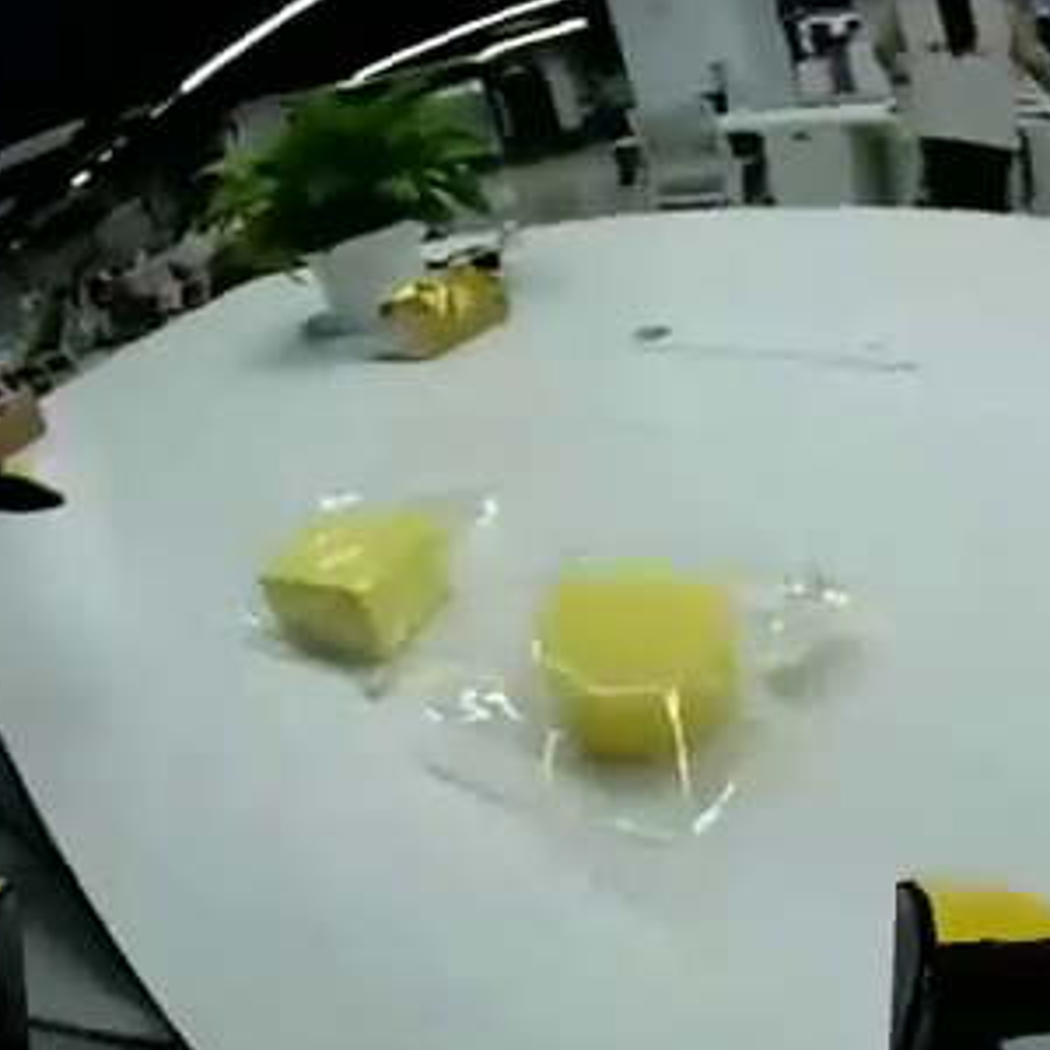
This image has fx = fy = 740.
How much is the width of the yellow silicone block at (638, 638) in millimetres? 72 millimetres.
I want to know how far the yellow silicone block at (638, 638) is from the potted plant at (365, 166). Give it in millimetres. 760 millimetres.
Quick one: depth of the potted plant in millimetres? 793 millimetres.
